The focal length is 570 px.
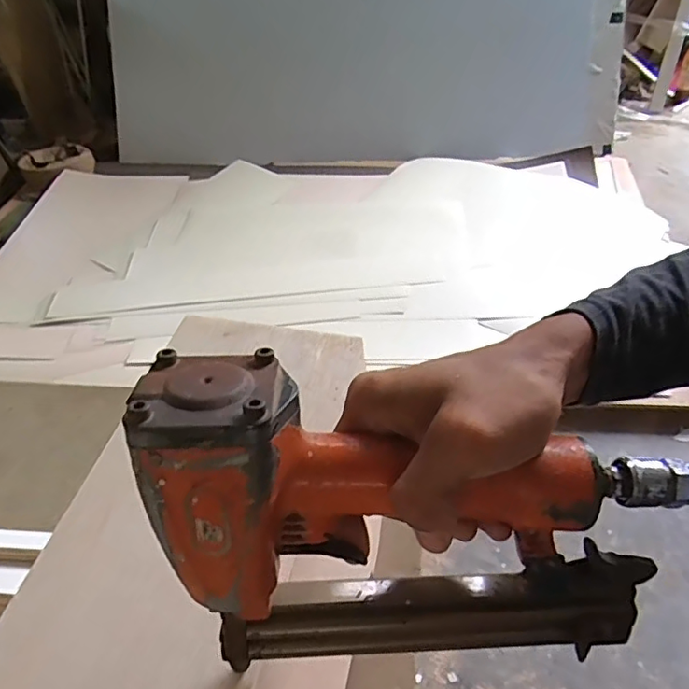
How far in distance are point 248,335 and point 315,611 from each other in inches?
9.72

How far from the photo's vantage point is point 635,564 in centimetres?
29.2

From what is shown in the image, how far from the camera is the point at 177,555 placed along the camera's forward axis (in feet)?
0.791

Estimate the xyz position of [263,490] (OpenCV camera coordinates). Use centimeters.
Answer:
(-3.2, 5.7, 22.5)

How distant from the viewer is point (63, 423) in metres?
0.866

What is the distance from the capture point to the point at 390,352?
185.0 centimetres

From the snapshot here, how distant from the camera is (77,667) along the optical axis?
0.326 m

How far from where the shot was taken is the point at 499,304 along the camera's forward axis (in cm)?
192.6

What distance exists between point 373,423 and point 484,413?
0.165 feet

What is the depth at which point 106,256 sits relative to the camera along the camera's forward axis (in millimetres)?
2206

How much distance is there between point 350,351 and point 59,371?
169.7 centimetres

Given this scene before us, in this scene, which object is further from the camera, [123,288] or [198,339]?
[123,288]

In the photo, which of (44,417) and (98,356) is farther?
(98,356)

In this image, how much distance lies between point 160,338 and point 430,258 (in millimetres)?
975

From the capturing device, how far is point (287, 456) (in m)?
0.232

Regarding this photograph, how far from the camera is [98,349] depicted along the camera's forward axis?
75.83 inches

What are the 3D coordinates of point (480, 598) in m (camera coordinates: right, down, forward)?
(0.070, 0.131, 0.290)

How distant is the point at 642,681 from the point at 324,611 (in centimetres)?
125.5

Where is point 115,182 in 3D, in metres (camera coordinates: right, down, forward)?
(-1.014, -0.718, 2.555)

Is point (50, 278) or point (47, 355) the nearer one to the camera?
point (47, 355)

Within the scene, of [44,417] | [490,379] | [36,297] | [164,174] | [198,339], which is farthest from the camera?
[164,174]

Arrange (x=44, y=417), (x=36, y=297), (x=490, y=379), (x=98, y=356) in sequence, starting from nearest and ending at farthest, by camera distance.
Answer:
(x=490, y=379)
(x=44, y=417)
(x=98, y=356)
(x=36, y=297)

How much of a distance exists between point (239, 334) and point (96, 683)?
10.13 inches
